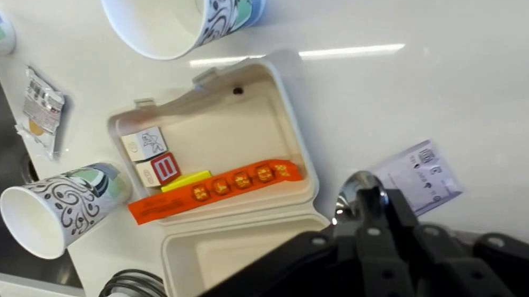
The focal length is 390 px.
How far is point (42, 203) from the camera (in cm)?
39.6
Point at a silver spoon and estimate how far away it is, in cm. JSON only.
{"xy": [347, 198], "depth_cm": 17.6}
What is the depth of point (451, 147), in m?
0.34
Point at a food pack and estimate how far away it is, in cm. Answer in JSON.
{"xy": [242, 181], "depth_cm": 41.5}
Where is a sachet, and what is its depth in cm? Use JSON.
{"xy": [421, 177], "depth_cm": 35.6}
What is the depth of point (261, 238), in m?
0.45
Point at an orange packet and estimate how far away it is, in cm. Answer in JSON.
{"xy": [220, 188], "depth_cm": 42.7}
